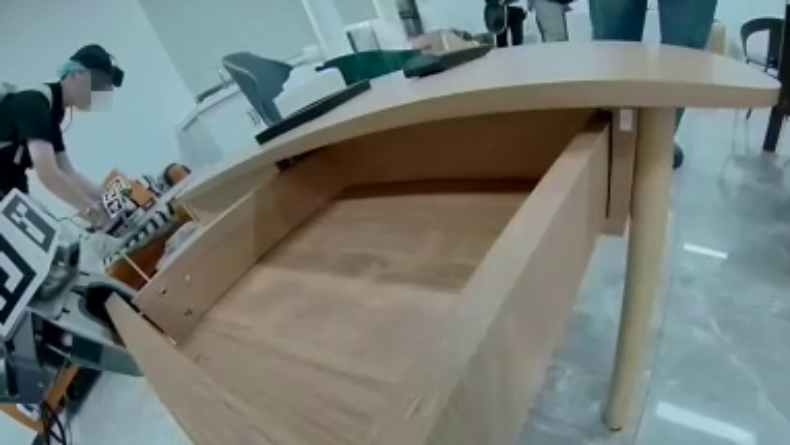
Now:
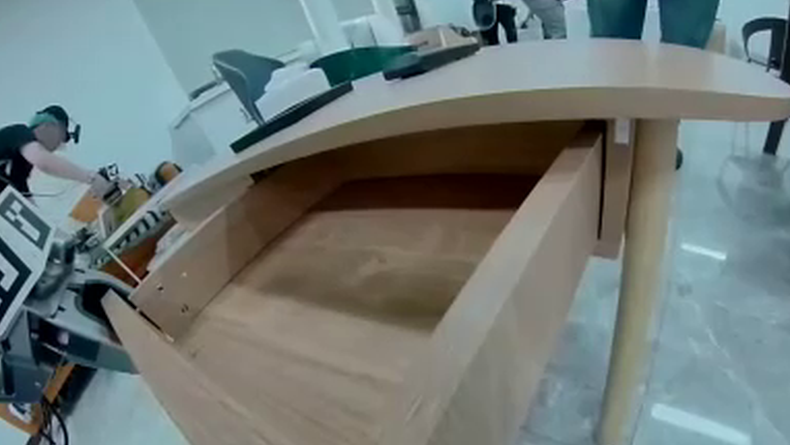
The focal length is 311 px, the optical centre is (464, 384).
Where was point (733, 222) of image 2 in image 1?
[733, 218]
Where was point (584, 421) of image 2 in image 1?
[592, 404]
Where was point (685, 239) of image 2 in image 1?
[687, 236]
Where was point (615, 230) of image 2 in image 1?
[621, 210]
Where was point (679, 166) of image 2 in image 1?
[679, 165]
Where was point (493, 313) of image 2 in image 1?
moved
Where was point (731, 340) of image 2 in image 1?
[732, 328]
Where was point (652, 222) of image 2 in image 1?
[654, 204]
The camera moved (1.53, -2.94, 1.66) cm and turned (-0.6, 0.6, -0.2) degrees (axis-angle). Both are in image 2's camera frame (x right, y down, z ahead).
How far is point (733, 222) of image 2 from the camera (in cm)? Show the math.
Match in image 1: (733, 218)
Lens distortion: too large to triangulate
Depth by eye ≈ 65.6 cm
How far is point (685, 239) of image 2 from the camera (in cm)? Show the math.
Match in image 1: (687, 236)
Lens distortion: too large to triangulate
Depth by eye ≈ 65.3 cm
